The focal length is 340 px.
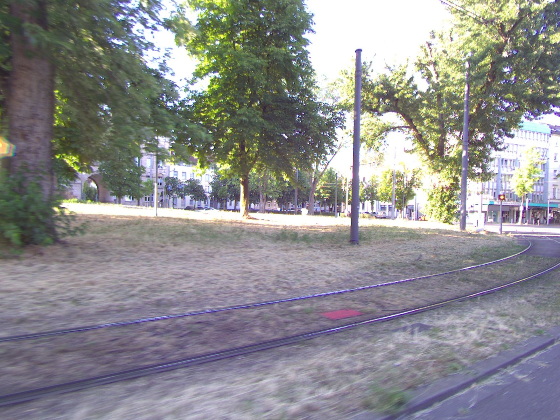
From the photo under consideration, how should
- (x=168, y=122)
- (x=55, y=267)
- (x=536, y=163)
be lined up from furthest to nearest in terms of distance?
(x=536, y=163), (x=168, y=122), (x=55, y=267)

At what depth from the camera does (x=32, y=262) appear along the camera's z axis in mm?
6446

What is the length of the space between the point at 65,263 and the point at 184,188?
7273 centimetres

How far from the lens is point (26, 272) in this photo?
5914 mm

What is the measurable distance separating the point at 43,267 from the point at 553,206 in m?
93.3

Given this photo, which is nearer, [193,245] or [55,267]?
[55,267]

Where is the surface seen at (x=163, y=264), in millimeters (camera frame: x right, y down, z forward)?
(-2405, 1084, 7057)

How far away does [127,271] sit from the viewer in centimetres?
640

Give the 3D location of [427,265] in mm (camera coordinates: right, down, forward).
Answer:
(4134, 1489, 9757)

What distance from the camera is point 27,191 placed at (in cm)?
710

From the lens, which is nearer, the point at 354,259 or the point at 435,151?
the point at 354,259

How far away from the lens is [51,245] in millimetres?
7458

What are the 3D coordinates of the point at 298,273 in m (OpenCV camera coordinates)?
(0.40, 1.33, 7.54)

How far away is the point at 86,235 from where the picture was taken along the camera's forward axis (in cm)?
949

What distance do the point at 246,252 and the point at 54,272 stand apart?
166 inches

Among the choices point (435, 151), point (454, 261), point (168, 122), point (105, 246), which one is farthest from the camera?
point (435, 151)

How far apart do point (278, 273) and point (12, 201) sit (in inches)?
213

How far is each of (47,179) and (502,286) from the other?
33.2ft

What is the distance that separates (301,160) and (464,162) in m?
18.6

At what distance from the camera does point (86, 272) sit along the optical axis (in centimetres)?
606

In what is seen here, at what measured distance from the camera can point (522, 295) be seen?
6.56 metres

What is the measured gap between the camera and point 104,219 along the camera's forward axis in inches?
566

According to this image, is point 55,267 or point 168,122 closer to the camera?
point 55,267
